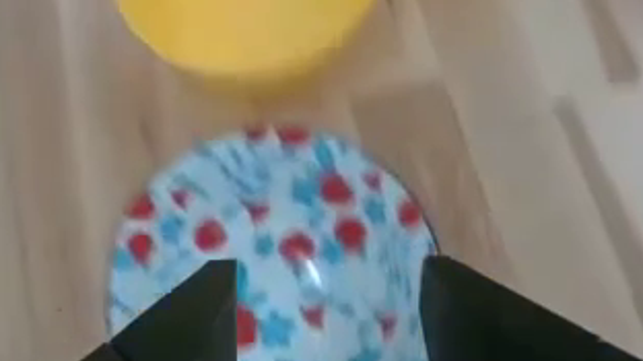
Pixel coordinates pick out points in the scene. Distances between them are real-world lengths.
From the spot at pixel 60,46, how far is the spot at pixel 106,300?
13.3 cm
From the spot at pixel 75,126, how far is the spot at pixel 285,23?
11.4 cm
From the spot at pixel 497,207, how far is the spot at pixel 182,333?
24.2 cm
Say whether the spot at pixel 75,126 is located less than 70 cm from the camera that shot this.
yes
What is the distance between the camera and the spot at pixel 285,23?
32.7 cm
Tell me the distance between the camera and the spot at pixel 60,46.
32.9 cm
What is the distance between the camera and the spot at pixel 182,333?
7.6 cm
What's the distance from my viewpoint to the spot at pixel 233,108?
31.6 cm
